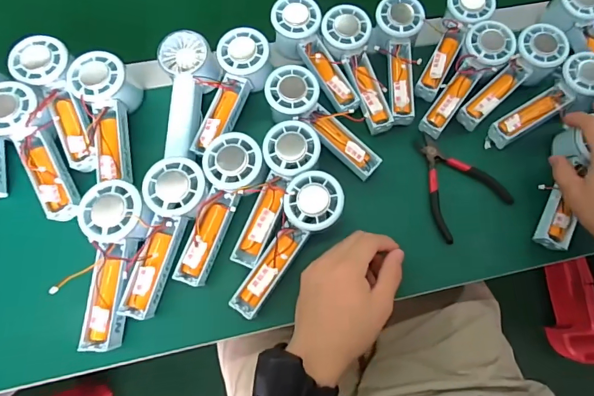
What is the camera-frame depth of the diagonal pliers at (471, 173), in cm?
45.6
